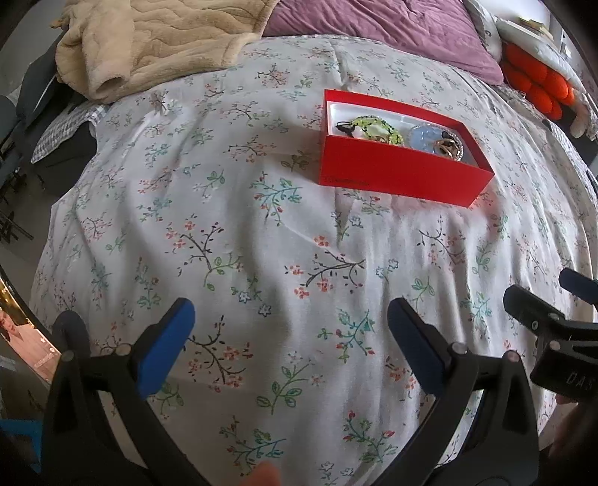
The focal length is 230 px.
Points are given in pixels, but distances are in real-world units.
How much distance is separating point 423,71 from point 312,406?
53.5 centimetres

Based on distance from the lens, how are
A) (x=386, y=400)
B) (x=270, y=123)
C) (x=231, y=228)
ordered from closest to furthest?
(x=386, y=400) → (x=231, y=228) → (x=270, y=123)

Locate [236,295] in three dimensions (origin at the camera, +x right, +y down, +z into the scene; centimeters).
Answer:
(-3.9, 4.4, 16.0)

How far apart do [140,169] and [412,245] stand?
0.330m

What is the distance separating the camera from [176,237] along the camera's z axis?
187 millimetres

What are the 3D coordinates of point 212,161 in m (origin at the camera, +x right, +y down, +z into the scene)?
(-0.084, -0.080, 0.230)

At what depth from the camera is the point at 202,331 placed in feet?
0.483

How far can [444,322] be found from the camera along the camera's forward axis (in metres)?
0.143

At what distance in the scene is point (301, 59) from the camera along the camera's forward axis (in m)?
0.316

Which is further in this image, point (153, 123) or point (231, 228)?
point (153, 123)

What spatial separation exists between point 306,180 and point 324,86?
0.216m

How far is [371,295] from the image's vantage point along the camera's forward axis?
0.159 metres

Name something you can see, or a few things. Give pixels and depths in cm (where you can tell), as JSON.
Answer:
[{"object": "floral bedsheet", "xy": [224, 224], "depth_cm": 19.2}, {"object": "orange plush", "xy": [534, 82]}, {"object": "red open box", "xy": [396, 175], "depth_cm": 18.6}, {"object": "pale blue bead bracelet", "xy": [425, 136]}, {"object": "beige blanket", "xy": [150, 45]}, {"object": "purple pillow", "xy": [373, 25]}]

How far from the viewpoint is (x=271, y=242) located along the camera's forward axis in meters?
0.177

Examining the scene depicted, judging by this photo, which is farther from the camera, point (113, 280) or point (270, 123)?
point (270, 123)

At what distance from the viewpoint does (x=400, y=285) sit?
0.163 meters

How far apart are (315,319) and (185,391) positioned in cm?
10.9

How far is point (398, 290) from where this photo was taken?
161 mm
